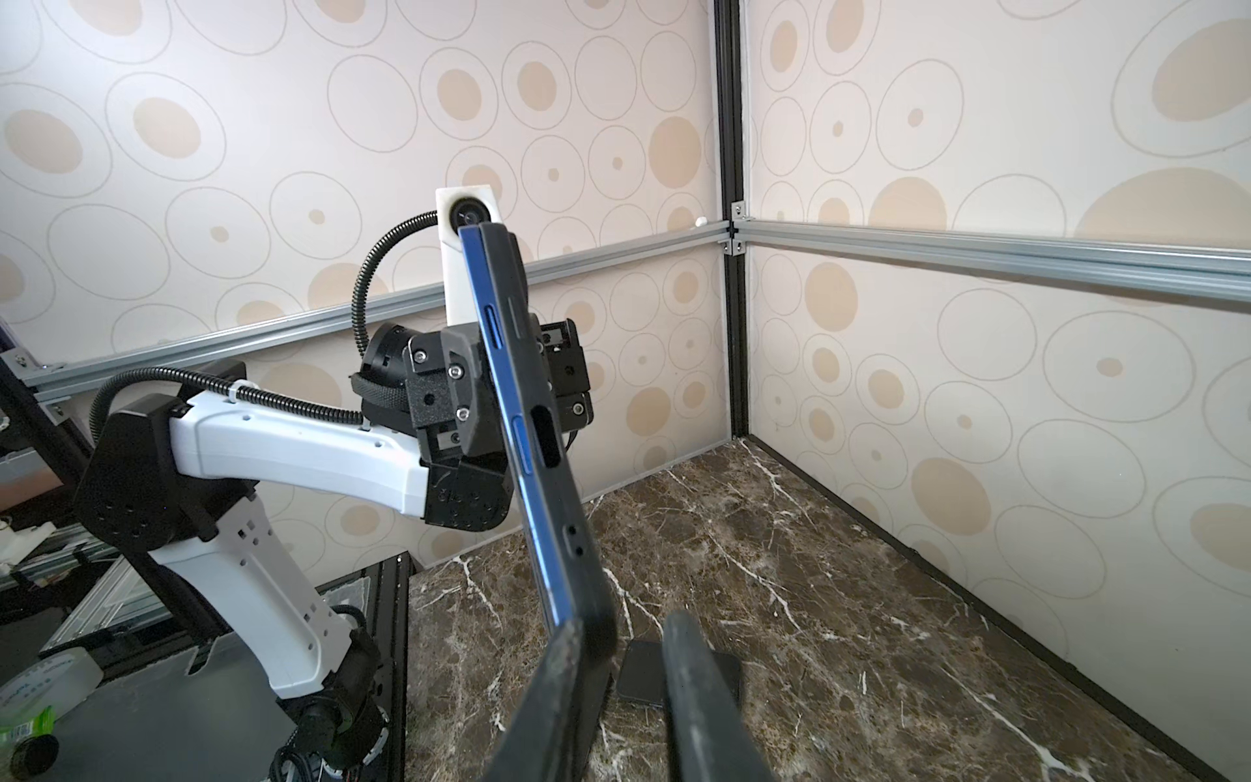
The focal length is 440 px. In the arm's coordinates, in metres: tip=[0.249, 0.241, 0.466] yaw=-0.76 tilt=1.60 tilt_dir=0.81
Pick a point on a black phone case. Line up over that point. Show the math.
Black phone case: at (588, 562)
Going straight down, the gripper lands at: (624, 659)
Offset right in the picture ≈ -0.007 m
Offset up in the picture ≈ 0.014 m
Picture right, in the arm's axes = (cos(yaw), sin(yaw)) = (cos(-0.76), sin(-0.76)) = (0.725, -0.689)
Picture up, in the arm's axes = (-sin(yaw), cos(yaw)) = (0.689, 0.725)
Move = offset right · picture right + offset up · picture up = -0.007 · (0.725, -0.689) + 0.014 · (0.689, 0.725) = (0.005, 0.015) m
Goal = tip + move = (0.249, 0.241) + (0.005, 0.015) = (0.254, 0.256) m
Distance to move = √(0.005² + 0.015²) = 0.016 m
Lined up already (within 0.02 m)? 0.016 < 0.02, so yes
